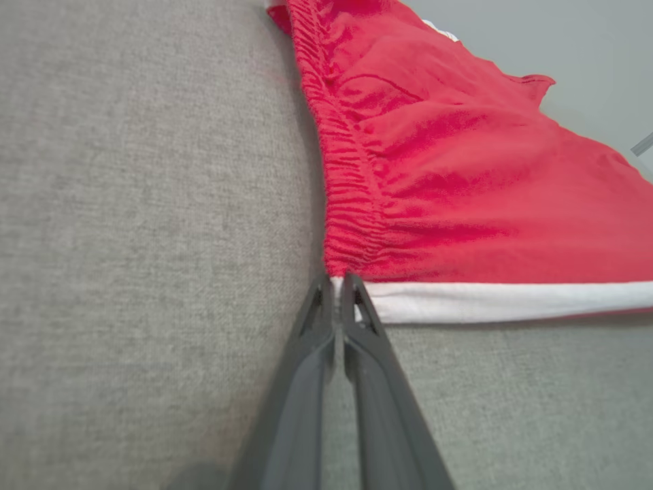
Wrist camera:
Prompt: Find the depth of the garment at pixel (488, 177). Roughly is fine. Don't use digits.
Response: One hundred fifty-six millimetres

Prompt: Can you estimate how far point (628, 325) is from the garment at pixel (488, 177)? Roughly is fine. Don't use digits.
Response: One hundred sixteen millimetres

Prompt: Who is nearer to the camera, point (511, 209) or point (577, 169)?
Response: Point (511, 209)

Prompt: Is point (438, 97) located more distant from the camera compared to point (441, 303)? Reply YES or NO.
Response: YES

